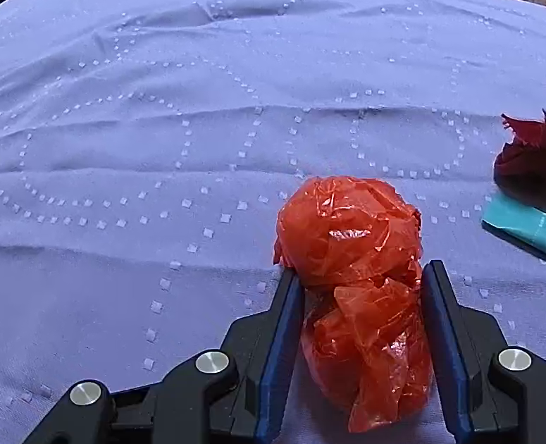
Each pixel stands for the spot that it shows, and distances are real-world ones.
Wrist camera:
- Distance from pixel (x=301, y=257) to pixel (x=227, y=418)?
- about 5.3 cm
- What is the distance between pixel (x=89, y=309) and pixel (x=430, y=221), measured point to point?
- about 14.1 cm
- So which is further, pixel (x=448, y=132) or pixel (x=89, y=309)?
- pixel (x=448, y=132)
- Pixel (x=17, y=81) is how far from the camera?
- about 25.6 cm
